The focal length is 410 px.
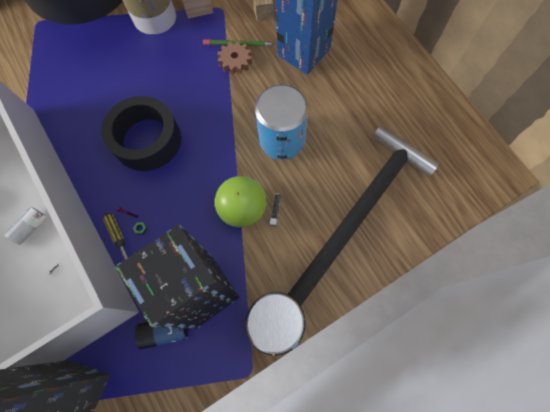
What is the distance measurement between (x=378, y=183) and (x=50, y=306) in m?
0.496

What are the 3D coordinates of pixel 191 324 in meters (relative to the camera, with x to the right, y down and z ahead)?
(-0.101, 0.143, 0.529)

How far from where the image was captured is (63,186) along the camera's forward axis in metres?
0.611

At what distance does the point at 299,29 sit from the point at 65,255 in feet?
1.566

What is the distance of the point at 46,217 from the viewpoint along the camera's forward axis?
0.638 m

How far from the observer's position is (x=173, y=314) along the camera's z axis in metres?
0.410

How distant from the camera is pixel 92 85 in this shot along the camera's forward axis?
71.1 centimetres

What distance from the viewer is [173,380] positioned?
0.578 metres

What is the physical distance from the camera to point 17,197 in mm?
655

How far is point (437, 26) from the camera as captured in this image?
659 millimetres

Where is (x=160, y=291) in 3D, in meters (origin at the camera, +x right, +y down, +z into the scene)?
(-0.106, 0.078, 0.403)

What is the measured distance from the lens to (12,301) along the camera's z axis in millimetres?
612
